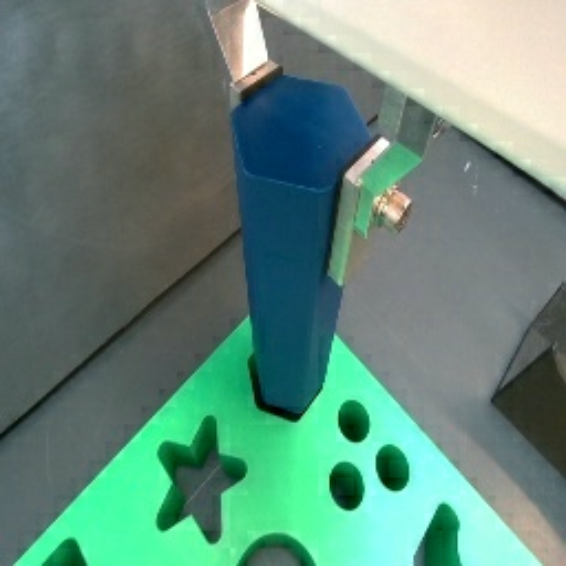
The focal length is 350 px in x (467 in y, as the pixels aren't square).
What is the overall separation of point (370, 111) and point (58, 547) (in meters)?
0.46

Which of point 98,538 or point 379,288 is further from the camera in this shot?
point 379,288

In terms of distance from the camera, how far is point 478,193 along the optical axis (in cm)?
39.9

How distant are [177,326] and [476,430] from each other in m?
0.26

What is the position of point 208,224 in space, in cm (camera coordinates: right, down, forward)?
(-6.4, -4.4, 33.0)

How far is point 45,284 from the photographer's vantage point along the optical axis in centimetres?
26.1

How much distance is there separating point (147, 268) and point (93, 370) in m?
0.08

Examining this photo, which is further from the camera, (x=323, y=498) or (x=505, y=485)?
(x=505, y=485)

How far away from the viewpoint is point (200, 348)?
29.9 centimetres

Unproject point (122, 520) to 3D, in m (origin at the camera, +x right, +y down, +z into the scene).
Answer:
(-0.088, 0.101, 0.197)

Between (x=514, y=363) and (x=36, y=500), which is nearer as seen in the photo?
(x=36, y=500)

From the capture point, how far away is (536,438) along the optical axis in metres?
0.27

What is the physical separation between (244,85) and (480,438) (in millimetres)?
273

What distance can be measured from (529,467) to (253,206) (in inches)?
11.18

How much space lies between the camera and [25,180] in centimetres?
24.9

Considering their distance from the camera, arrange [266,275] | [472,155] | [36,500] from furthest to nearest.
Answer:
[472,155]
[36,500]
[266,275]

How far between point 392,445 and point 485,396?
12.4 cm

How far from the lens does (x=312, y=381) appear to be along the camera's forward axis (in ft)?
0.66

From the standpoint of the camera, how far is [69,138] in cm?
26.2

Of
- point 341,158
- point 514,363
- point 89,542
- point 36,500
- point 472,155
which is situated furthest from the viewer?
point 472,155

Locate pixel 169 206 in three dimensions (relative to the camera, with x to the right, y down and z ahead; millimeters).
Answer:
(-95, -52, 307)

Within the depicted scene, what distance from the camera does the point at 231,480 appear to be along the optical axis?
0.818ft

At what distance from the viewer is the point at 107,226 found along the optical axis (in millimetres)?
281
